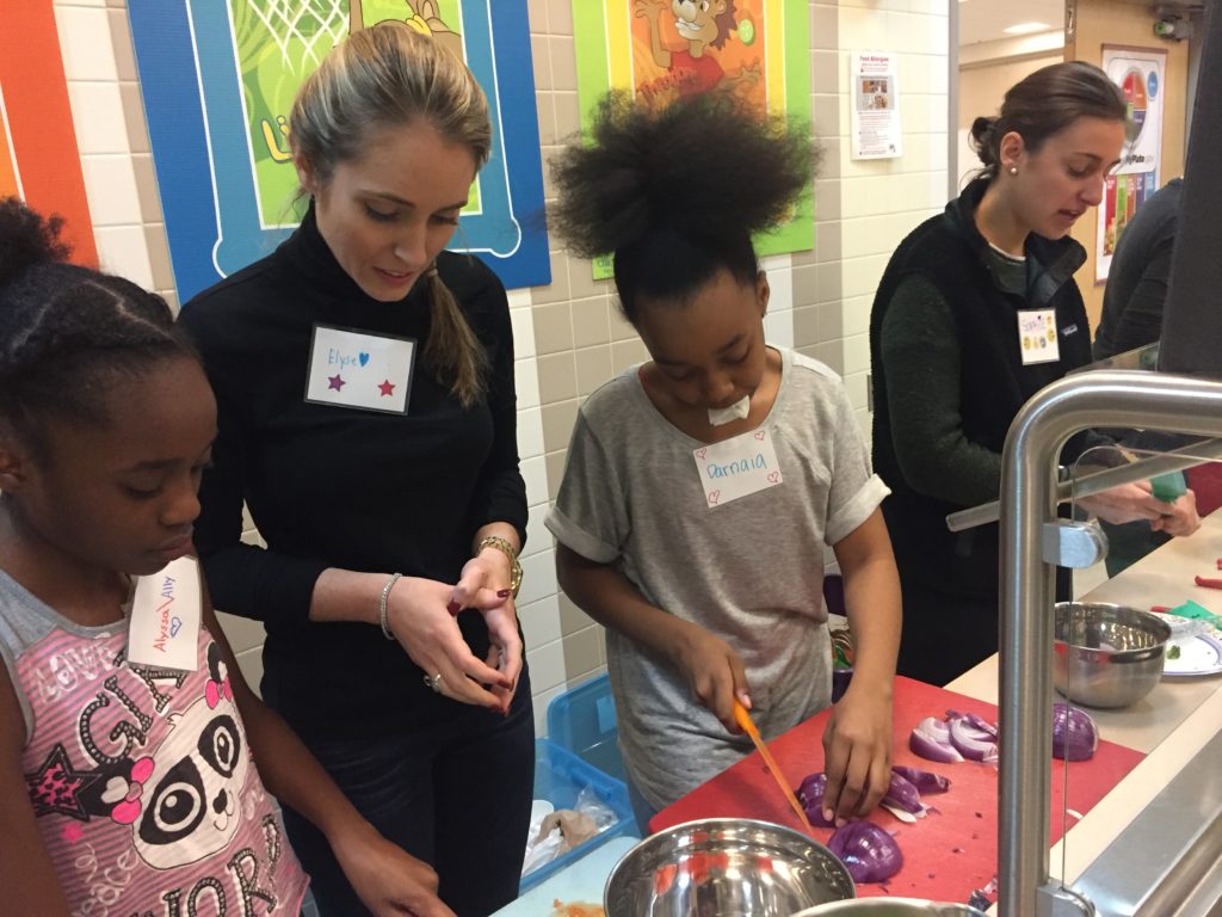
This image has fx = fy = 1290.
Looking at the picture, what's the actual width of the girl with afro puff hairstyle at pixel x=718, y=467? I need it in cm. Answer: 32 cm
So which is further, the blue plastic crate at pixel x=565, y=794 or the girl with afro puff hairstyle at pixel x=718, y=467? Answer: The blue plastic crate
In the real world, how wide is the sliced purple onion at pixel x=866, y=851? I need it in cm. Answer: 6 cm
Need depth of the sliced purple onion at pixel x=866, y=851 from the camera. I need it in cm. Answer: 112 cm
